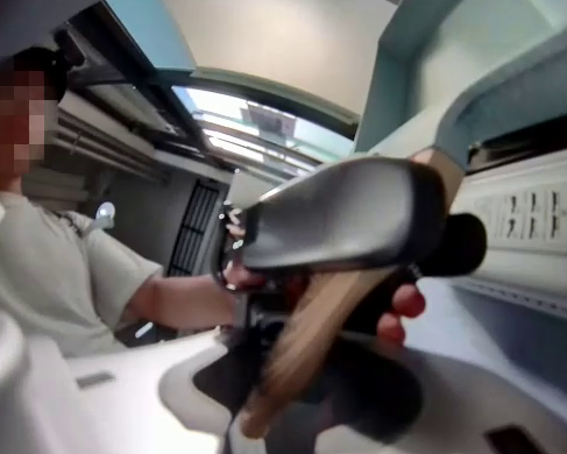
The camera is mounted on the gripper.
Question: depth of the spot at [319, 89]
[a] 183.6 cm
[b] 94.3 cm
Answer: [b] 94.3 cm

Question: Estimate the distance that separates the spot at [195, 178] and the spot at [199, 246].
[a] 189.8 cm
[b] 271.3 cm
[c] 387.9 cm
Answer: [a] 189.8 cm

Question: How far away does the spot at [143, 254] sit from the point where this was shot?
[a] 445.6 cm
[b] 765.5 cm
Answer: [a] 445.6 cm

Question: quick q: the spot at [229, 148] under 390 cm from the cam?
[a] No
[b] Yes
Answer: [b] Yes

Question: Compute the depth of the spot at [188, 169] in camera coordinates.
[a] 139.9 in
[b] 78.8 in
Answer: [a] 139.9 in

